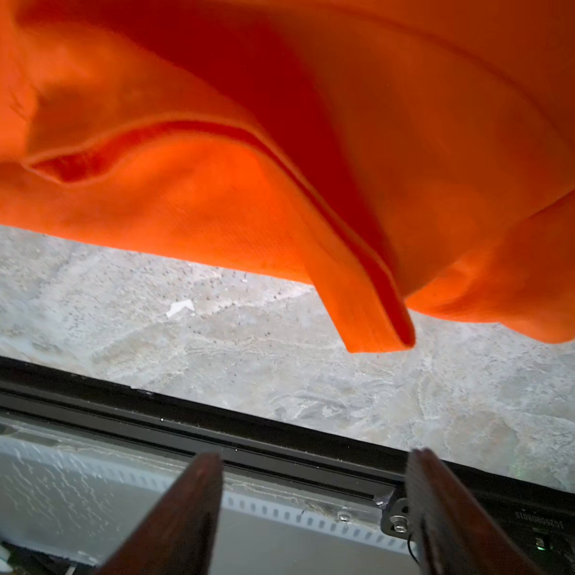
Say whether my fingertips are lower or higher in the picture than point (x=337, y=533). higher
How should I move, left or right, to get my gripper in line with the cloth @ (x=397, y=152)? right
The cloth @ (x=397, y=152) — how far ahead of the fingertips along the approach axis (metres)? 0.052
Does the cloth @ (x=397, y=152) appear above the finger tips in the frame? yes
